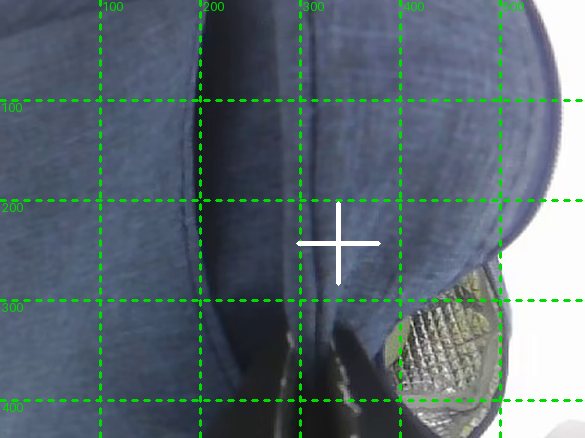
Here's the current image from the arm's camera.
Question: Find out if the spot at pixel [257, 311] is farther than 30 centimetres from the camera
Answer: no

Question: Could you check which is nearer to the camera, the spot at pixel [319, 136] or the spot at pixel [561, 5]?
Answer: the spot at pixel [319, 136]

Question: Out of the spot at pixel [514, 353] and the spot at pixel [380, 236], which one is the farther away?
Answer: the spot at pixel [514, 353]

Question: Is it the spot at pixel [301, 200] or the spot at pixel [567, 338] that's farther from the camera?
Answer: the spot at pixel [567, 338]

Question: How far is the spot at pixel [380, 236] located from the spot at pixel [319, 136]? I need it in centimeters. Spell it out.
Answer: two centimetres

